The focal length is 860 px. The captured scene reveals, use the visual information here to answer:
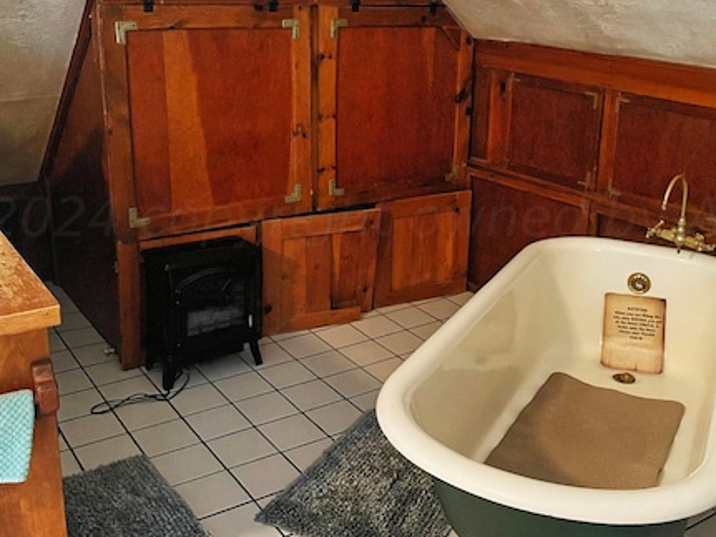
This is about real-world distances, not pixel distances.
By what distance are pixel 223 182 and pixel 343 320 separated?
33.8 inches

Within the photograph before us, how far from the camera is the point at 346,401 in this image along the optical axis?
322cm

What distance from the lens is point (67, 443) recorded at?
2.93 metres

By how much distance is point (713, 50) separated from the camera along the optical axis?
2.80m

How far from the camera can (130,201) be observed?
3.30 metres

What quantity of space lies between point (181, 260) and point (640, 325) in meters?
1.68

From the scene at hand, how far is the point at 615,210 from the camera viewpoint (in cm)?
342

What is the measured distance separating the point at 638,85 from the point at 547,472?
1563 millimetres

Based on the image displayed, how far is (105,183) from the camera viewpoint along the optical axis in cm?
327

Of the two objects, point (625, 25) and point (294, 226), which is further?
point (294, 226)

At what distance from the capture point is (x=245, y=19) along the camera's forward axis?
3299 mm

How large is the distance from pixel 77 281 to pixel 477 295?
2063mm

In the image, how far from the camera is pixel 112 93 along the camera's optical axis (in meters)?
3.13

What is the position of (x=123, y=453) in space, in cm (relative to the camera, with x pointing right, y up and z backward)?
(-77, -60, -287)

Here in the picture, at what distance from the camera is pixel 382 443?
2.91m

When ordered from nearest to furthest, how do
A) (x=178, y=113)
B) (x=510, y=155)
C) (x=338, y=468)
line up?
(x=338, y=468) < (x=178, y=113) < (x=510, y=155)

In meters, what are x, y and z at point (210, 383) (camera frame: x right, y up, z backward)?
(-0.57, -0.44, -3.34)

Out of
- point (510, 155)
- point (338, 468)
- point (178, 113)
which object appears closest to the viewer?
point (338, 468)

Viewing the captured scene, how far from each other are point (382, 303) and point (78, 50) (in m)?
1.75

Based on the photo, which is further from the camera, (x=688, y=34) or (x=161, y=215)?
(x=161, y=215)

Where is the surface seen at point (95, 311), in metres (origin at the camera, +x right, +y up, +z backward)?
(-1.13, -0.18, -3.72)

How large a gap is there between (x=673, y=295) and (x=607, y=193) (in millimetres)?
630
